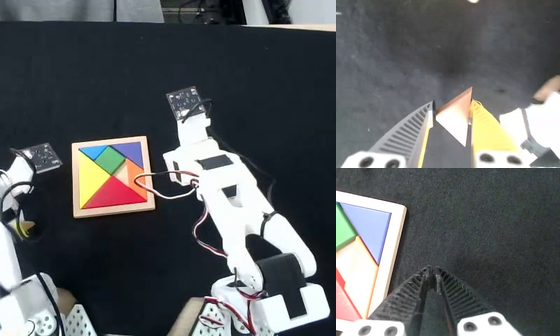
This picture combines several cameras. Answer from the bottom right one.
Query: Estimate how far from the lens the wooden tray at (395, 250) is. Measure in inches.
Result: 5.8 inches
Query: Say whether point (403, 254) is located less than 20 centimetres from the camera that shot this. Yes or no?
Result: Yes
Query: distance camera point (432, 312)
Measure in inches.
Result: 5.8 inches
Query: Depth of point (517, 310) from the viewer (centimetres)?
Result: 14.7 centimetres
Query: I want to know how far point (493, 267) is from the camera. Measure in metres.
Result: 0.149 metres
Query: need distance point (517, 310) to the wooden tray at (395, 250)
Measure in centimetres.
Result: 12.6 centimetres
